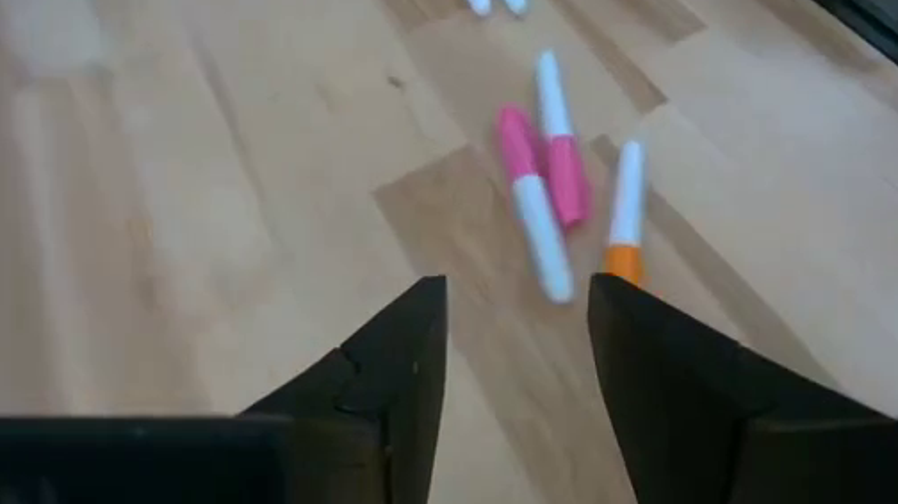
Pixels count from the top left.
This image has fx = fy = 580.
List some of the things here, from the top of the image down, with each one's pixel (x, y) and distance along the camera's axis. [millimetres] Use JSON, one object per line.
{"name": "pink and white marker", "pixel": [517, 138], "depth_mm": 239}
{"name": "pink and white marker", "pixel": [569, 186], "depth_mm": 227}
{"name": "orange and white marker", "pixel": [622, 255], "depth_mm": 210}

